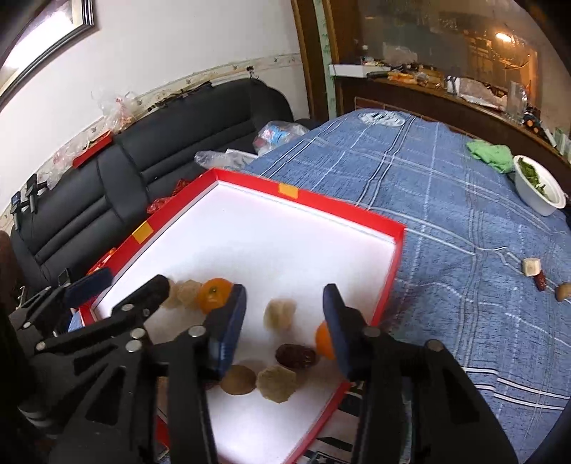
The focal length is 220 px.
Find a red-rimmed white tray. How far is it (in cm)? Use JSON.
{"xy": [303, 195], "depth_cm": 22.2}
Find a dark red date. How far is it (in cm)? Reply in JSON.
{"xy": [296, 357], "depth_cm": 12.3}
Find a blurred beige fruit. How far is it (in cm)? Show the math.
Position in the image: (279, 314)
Edge pixels: (264, 311), (293, 319)
Apparent size = sqrt((293 - 264)**2 + (319 - 311)**2) = 30 px
Real size ~ 2.2 cm
Distance from the camera = focal length * real size / apparent size = 220 * 2.2 / 30 = 16.1 cm
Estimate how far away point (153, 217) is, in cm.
22.0
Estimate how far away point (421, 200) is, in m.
0.23
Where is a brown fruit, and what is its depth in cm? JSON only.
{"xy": [238, 384], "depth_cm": 11.1}
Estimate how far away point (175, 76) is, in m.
0.79
